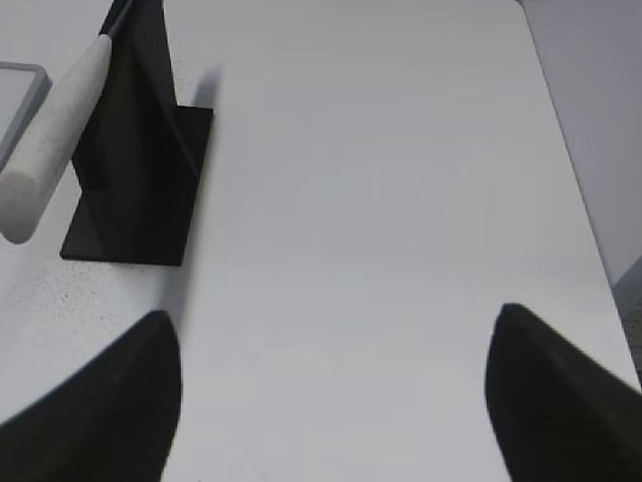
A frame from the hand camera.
**Is it the case that the surface at <16, 466> is closer to the camera than the surface at <245, 376>?**
yep

**Give the range difference of the surface at <436, 3> relative to the surface at <33, 380>. Report lengths in millimeters. Roughly is fine.**
The gap is 268 millimeters.

**How far is it from the surface at <16, 466> over to the surface at <436, 3>? Report lengths in millimeters. Roughly is fine.**
Straight line: 631 millimeters.

**Straight-line distance, the surface at <227, 89> to the surface at <245, 376>? Report lengths in millimeters. Roughly is fine.**
Somewhere around 262 millimeters.

**Report the depth value at the surface at <155, 171>. Report lengths in millimeters. Roughly is fine.**
The surface at <155, 171> sits about 423 millimeters away.

**As seen in the photo, which lies farther from the camera: the surface at <227, 89> or the surface at <119, 226>?**
The surface at <227, 89> is the farther one.

